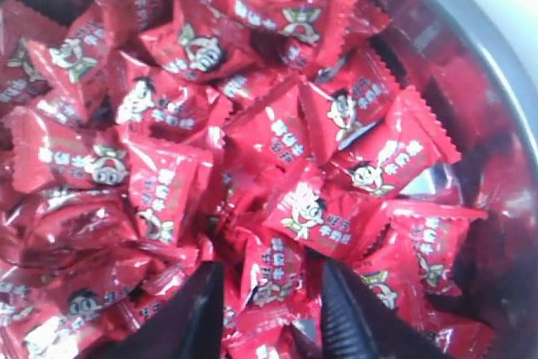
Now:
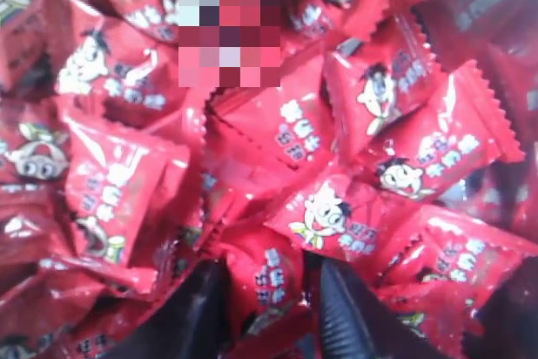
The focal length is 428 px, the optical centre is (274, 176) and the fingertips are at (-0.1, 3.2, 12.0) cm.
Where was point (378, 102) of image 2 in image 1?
[341, 117]
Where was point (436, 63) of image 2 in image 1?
[395, 83]
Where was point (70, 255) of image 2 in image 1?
[137, 238]
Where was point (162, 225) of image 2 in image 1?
[198, 211]
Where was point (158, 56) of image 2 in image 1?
[188, 91]
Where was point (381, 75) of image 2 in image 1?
[344, 97]
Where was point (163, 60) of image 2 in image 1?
[191, 94]
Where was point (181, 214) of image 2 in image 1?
[211, 203]
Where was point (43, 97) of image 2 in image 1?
[108, 126]
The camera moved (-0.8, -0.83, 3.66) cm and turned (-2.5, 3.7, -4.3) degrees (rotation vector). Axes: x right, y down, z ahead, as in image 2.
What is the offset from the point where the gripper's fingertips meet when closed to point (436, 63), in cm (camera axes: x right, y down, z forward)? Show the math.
Same point in image 1: (395, 83)
Lens distortion: small
With the camera's turn undone = (395, 83) rotated by (2.5, -3.7, 4.3) degrees = (374, 73)
Shift in x = 374 - 436 = -62 px
Pixels from centre = 374 - 274 = 100 px
Depth = (focal length × move right - pixels from centre × move ahead) / shift = (428 × (-0.8) - 100 × 3.66) / (-62) = (-342.4 - 366) / (-62) = -708.4 / (-62) = 11.4 cm
Right of the camera = (x - centre x) × depth / focal length = (436 - 274) × 11.4 / 428 = 4.3 cm
Down from the camera = (y - centre y) × depth / focal length = (63 - 176) × 11.4 / 428 = -3.0 cm
Offset = (right, down, depth) - fingertips = (4.3, -3.0, 11.4) - (-0.1, 3.2, 12.0) = (4.4, -6.2, -0.6) cm
If I closed now, would that point be between the fingertips? no
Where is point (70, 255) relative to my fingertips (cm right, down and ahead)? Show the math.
Same point in image 1: (137, 238)
Lens distortion: small
With the camera's turn undone = (137, 238) rotated by (2.5, -3.7, 4.3) degrees = (103, 209)
Shift in y = 209 - 255 = -46 px
Pixels from centre = 209 - 176 = 33 px
Depth = (focal length × move down - pixels from centre × move ahead) / shift = (428 × (-0.83) - 33 × 3.66) / (-46) = (-355.24 - 120.78) / (-46) = -476.02 / (-46) = 10.3 cm
Right of the camera = (x - centre x) × depth / focal length = (70 - 274) × 10.3 / 428 = -4.9 cm
Down from the camera = (y - centre y) × depth / focal length = (255 - 176) × 10.3 / 428 = 1.9 cm
Offset = (right, down, depth) - fingertips = (-4.9, 1.9, 10.3) - (-0.1, 3.2, 12.0) = (-4.8, -1.3, -1.7) cm
If I closed now, would that point be between the fingertips? maybe
